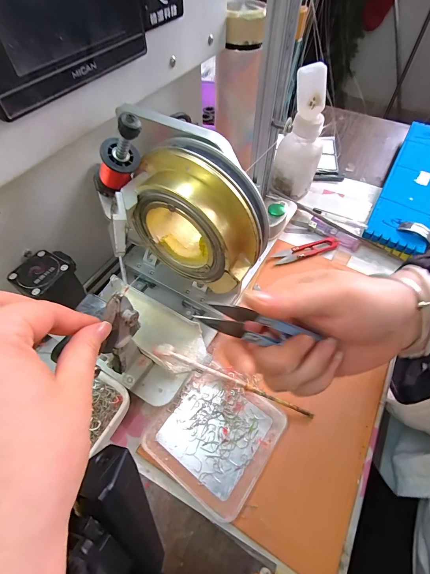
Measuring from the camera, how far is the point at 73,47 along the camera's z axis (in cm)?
19.1

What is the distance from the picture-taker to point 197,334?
12.29 inches

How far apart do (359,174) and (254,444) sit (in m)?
0.481

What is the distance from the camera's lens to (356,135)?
597 mm

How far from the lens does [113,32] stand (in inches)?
8.24

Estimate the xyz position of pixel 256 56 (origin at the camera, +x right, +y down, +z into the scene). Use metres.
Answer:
(0.049, -0.276, 0.346)

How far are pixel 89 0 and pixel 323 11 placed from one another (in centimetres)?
36.9

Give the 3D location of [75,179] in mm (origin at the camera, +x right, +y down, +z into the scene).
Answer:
(-142, -110, 294)

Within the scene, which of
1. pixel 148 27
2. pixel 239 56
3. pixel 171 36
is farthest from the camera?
pixel 239 56

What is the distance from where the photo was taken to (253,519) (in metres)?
0.243

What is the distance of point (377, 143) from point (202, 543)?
2.266 ft

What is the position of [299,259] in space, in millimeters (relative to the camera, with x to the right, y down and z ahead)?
(117, -38, 402)

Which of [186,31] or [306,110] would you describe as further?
[306,110]

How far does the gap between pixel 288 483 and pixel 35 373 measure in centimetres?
24.1

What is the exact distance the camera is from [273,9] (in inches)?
10.16

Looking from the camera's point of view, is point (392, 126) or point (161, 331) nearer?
point (161, 331)

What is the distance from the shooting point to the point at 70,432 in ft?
0.406

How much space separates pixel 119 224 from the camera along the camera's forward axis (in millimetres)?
203

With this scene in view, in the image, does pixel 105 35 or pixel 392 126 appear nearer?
pixel 105 35

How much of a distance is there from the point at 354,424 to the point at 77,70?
37.7 cm

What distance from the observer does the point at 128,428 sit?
0.949ft

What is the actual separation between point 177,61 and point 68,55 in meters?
0.129

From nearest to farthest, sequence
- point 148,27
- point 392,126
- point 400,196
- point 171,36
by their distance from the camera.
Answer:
point 148,27 < point 171,36 < point 400,196 < point 392,126
